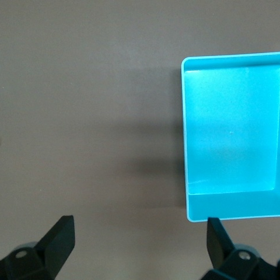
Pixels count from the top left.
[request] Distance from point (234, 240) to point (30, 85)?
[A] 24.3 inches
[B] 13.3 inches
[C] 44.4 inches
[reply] A
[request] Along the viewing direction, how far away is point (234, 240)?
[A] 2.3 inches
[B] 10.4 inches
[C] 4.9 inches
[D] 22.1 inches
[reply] D
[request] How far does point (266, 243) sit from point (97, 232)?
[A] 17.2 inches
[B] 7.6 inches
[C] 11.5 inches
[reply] A
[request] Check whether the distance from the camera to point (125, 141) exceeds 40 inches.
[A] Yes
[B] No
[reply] B
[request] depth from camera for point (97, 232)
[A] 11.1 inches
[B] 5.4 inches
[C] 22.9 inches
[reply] C
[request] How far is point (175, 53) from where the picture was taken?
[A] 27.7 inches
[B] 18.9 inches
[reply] B
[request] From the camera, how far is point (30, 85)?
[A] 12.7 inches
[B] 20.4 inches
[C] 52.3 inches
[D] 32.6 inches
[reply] B
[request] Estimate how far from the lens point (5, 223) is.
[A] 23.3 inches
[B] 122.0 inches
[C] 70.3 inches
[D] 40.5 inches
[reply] A
